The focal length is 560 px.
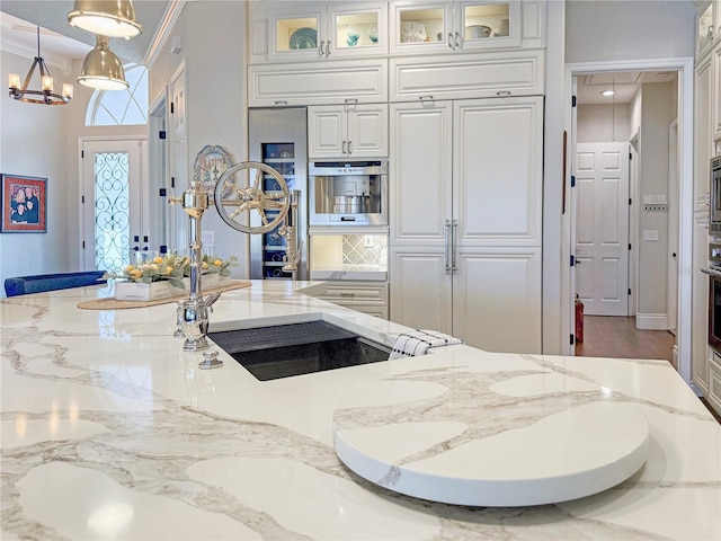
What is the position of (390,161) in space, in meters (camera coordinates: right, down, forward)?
(0.22, -0.79, 4.04)

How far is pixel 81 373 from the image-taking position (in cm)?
121

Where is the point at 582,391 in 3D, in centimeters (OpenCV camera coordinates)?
(36, 20, 91)

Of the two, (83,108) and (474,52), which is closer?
(474,52)

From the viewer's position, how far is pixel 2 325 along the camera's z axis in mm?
1812

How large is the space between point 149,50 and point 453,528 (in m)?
6.08

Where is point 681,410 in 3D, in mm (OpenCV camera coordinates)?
(532, 233, 925)

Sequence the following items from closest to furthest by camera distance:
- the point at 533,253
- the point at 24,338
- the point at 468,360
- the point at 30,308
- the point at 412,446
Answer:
the point at 412,446, the point at 468,360, the point at 24,338, the point at 30,308, the point at 533,253

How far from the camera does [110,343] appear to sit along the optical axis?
1.52 metres

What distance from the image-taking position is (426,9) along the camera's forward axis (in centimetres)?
398

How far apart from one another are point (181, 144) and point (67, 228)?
362cm

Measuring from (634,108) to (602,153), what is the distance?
683mm

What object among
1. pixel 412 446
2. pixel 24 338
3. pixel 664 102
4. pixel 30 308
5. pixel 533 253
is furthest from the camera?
pixel 664 102

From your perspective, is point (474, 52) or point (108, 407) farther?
point (474, 52)

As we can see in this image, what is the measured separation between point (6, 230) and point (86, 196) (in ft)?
3.58

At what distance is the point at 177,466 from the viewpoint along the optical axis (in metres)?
0.73

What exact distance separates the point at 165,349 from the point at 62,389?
36cm

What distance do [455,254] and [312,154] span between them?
4.21 ft

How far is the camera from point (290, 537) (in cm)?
56

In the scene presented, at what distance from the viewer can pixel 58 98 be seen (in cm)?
555

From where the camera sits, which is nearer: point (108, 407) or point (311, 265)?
point (108, 407)

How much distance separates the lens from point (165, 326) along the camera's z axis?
5.81 feet

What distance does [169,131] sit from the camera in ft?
17.1
